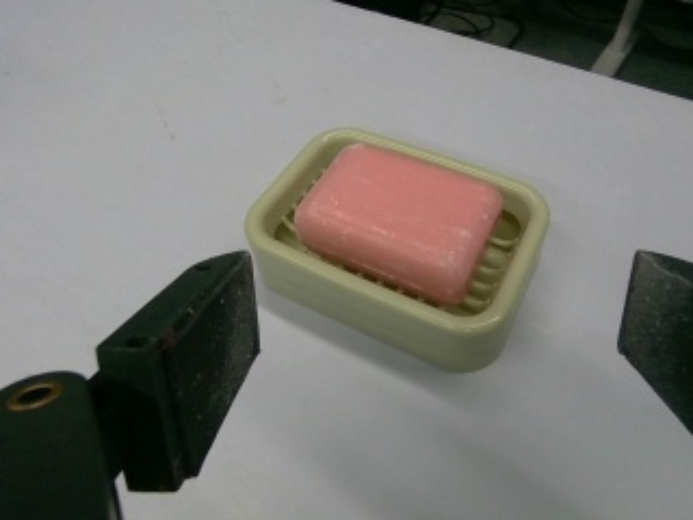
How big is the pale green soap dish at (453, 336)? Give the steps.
True size ≈ 12.3 cm
Opposite edges: (268, 188), (523, 292)
Size in the image = sqrt((523 - 268)^2 + (292 - 188)^2) = 275 px
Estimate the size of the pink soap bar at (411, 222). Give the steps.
True size ≈ 7.5 cm
Opposite edges: (317, 184), (481, 251)
Size in the image = sqrt((481 - 317)^2 + (251 - 184)^2) = 177 px
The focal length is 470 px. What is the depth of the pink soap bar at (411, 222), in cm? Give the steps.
Distance from the camera = focal length * true size / size in the image = 470 * 7.5 / 177 = 19.9 cm
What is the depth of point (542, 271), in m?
0.23
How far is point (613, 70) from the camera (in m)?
1.50
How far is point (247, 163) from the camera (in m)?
0.28
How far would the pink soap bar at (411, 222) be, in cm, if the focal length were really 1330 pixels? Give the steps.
Distance from the camera = focal length * true size / size in the image = 1330 * 7.5 / 177 = 56.4 cm
